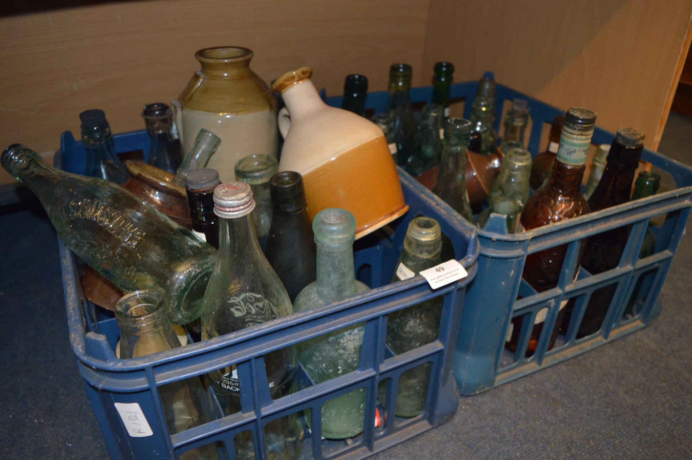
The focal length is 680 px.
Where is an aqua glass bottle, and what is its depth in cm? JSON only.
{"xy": [341, 340], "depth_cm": 65.9}
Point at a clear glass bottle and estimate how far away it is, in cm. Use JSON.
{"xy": [247, 308], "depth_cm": 62.3}
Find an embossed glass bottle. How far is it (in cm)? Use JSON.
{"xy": [555, 211], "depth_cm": 74.5}
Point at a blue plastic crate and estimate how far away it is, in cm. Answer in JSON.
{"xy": [270, 338], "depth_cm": 55.7}
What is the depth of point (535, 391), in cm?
79.3
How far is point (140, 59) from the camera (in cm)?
94.5
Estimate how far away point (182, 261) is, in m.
0.627
